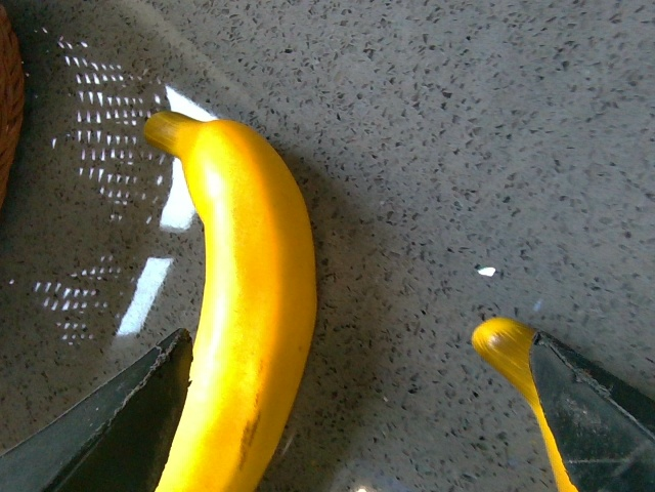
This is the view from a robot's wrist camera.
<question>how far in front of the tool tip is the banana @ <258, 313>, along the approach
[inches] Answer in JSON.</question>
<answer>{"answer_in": 0.9}</answer>
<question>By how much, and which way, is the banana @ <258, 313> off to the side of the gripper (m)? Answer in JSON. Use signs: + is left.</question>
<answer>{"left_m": 0.029}</answer>
